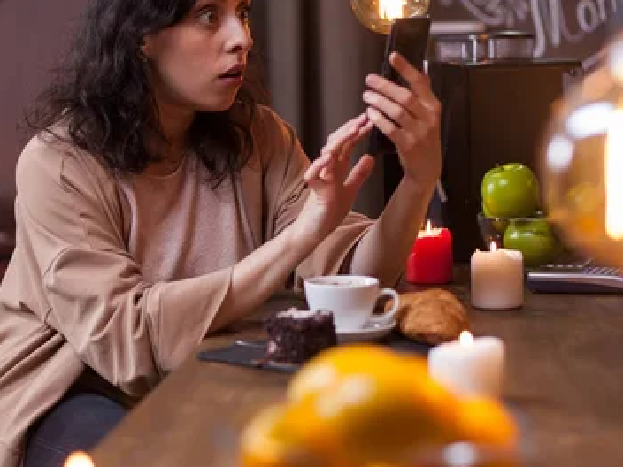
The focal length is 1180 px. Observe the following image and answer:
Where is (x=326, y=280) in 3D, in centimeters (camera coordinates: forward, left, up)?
(171, -2, -7)

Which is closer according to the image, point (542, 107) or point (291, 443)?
point (291, 443)

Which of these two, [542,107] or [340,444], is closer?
[340,444]

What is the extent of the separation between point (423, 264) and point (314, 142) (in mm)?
1246

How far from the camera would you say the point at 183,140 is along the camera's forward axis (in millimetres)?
2215

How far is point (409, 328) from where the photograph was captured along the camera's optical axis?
1.60m

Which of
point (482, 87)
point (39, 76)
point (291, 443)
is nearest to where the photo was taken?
point (291, 443)

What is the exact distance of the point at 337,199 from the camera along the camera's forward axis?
184 centimetres

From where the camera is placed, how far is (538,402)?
130cm

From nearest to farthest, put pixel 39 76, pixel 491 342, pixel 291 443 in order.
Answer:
pixel 291 443 < pixel 491 342 < pixel 39 76

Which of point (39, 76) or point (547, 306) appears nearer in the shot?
point (547, 306)

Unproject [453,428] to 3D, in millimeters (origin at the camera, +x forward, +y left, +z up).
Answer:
(763, -91, -125)

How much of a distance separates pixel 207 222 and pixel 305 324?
2.40ft

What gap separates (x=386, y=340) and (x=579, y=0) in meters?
2.04

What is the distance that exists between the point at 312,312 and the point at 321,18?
1903 millimetres

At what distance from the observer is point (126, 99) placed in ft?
6.87

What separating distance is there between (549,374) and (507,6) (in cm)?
214

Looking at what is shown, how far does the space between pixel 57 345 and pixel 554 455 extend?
1.01m

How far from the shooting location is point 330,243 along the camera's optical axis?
215cm

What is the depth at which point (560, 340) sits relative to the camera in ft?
5.29

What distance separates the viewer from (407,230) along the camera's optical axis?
80.3 inches

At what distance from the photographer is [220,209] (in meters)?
2.17

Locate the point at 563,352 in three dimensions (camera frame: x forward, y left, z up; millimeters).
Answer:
(1537, -324, -153)
